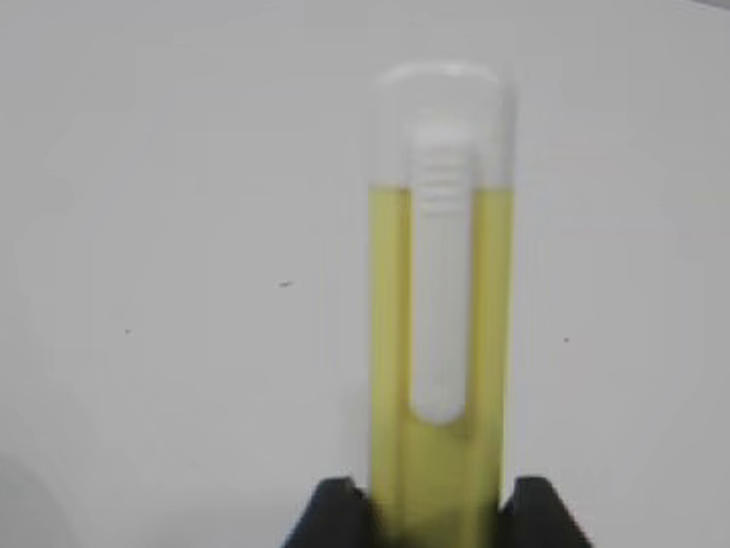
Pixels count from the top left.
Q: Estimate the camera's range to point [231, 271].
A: 42.1 centimetres
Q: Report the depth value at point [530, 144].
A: 52.1 centimetres
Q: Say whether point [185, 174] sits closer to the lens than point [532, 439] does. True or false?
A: False
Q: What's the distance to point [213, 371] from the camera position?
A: 37.4 centimetres
